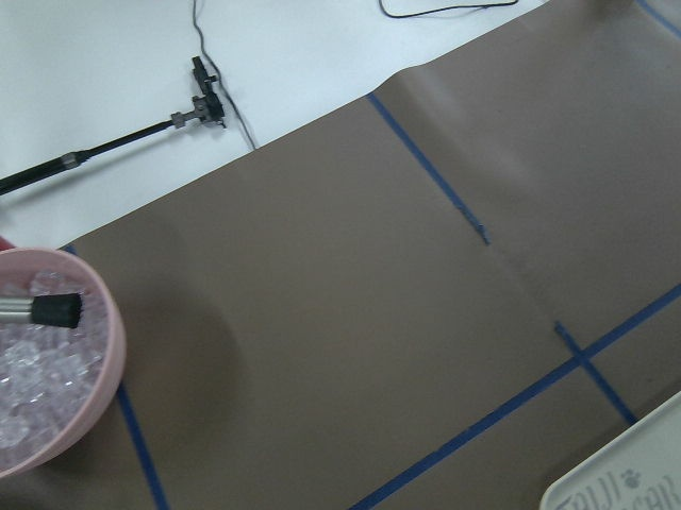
1. depth from camera for the surface at column 567, row 154
Measure in inches. Leave out the unit.
23.0
2. Please tell me the depth of the surface at column 283, row 61 as seen from the camera. Measure in inches. Leave out the unit.
26.4
3. How far away from the viewer does the surface at column 463, row 429 sit in inches? Leave out the unit.
18.1
4. distance camera the surface at column 515, row 130
Measure in inches. Leave out the unit.
23.7
5. How far into the scene is the surface at column 235, row 217, counting from the camera in inches? Leave out the unit.
22.3
6. Distance of the surface at column 495, row 224 from the lens in inches? Leave out the unit.
21.6
7. Less than 50 inches from the camera: is that where the surface at column 294, row 96 is? Answer yes or no.
Yes
